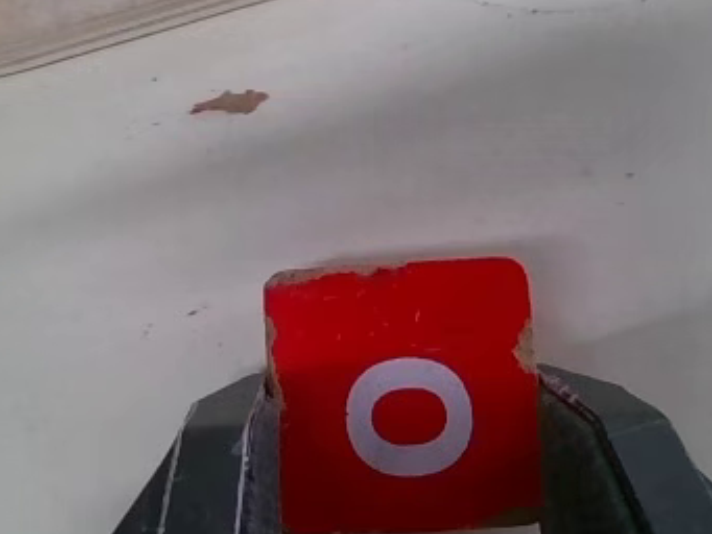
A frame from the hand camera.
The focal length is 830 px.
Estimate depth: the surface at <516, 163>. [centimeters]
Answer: Close to 11.6 cm.
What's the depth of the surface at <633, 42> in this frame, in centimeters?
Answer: Estimated at 12.1 cm.
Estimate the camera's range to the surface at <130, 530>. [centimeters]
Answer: It's roughly 6.7 cm from the lens.
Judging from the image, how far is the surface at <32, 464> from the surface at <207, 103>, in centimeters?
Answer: Close to 5.4 cm.
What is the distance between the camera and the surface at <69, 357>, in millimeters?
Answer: Its depth is about 107 mm.
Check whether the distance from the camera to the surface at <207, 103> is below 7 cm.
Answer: no
